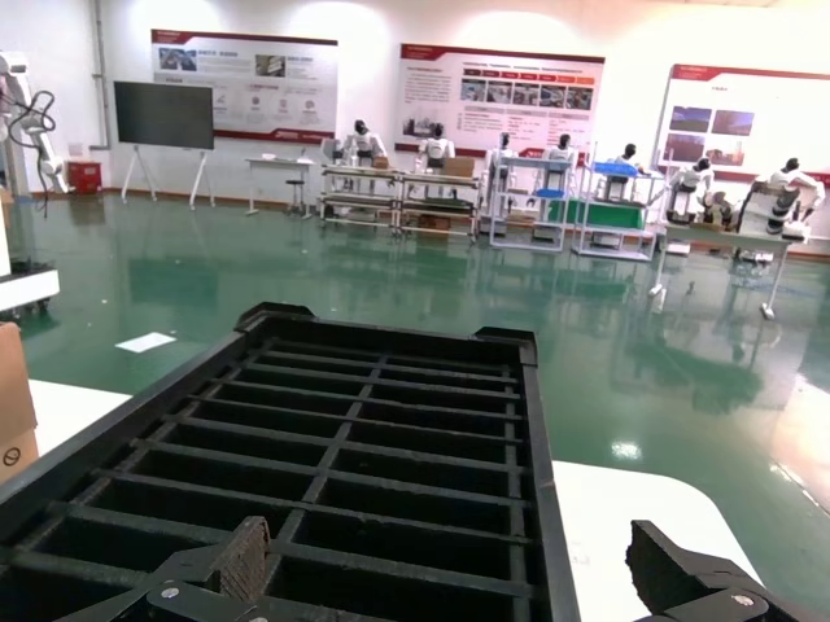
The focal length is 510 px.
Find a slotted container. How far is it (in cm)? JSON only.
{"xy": [363, 428], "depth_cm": 43.0}
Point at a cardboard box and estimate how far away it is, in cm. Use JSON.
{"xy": [14, 403], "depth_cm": 49.6}
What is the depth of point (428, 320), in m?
3.340
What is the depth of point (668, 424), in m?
2.416
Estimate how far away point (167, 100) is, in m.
6.116
